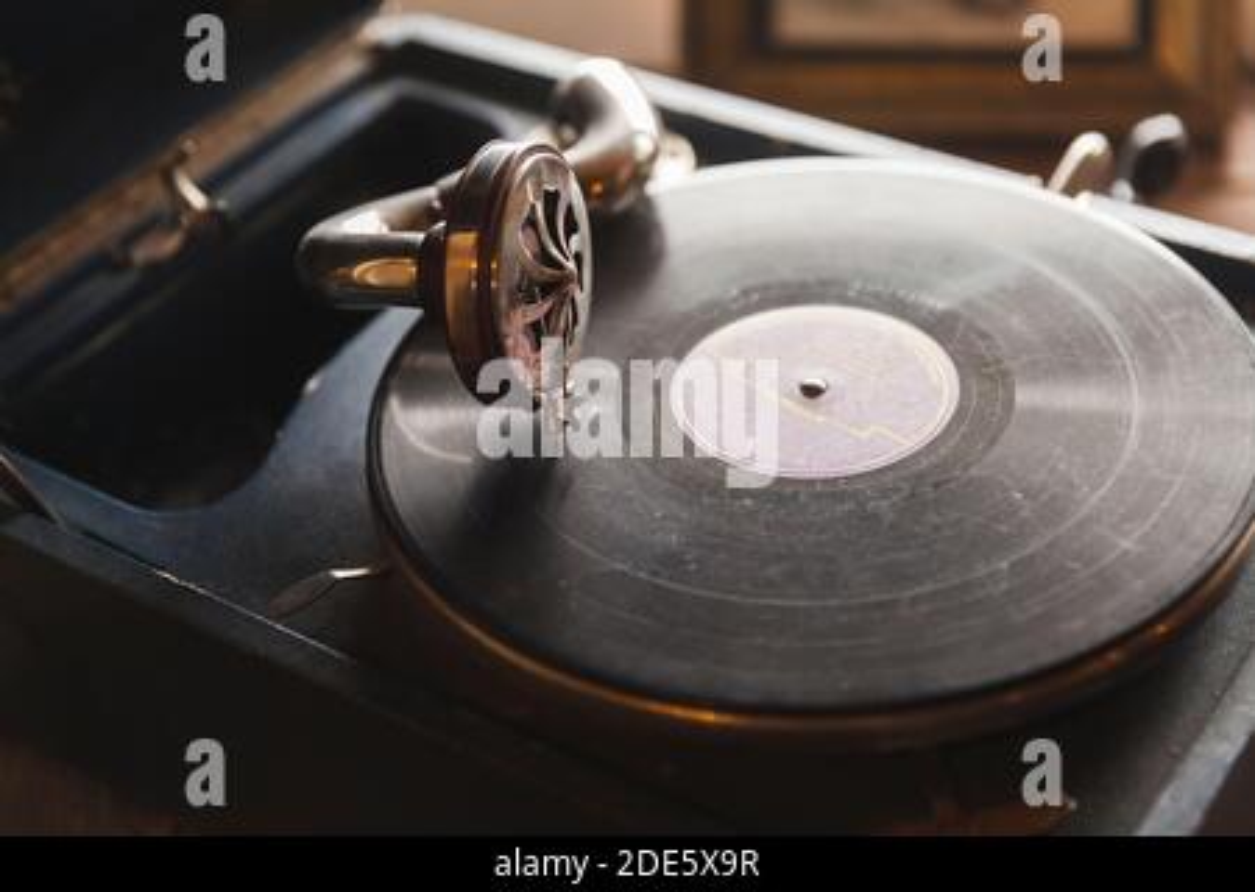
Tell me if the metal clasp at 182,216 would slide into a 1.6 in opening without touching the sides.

yes

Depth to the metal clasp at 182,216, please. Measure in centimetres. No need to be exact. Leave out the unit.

101

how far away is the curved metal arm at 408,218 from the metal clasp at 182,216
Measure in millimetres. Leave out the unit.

131

